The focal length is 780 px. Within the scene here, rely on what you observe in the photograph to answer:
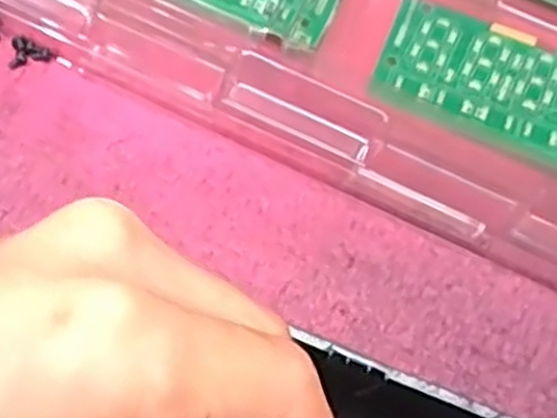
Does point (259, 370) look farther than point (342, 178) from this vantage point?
No

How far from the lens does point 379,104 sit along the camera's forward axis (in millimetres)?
283

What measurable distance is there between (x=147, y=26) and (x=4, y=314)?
0.166 metres

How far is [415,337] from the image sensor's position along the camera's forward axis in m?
0.260

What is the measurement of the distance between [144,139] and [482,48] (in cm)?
12.8

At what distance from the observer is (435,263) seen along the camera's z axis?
26.9 centimetres

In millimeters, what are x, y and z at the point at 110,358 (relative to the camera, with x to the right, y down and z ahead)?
(-27, 24, 126)

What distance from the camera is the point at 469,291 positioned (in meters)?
0.269

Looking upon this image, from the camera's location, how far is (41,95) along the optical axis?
10.30 inches

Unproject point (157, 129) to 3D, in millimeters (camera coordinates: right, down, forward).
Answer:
(-42, -27, 266)

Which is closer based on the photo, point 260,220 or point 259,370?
point 259,370

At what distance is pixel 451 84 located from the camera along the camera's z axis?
0.941 ft

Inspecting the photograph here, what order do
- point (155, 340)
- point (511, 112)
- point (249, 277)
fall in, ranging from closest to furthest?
point (155, 340)
point (249, 277)
point (511, 112)

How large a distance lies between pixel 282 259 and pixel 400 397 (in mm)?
55

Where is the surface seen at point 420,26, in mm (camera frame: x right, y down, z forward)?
(52, -68, 295)

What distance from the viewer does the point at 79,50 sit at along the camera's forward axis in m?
0.268

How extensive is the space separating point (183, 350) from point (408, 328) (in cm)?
14.0

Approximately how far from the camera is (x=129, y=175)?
259 mm

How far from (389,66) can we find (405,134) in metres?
0.027

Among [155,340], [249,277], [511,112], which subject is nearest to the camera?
[155,340]

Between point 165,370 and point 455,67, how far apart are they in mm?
196

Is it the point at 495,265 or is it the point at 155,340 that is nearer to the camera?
the point at 155,340

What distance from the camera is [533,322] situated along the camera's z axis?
270 millimetres
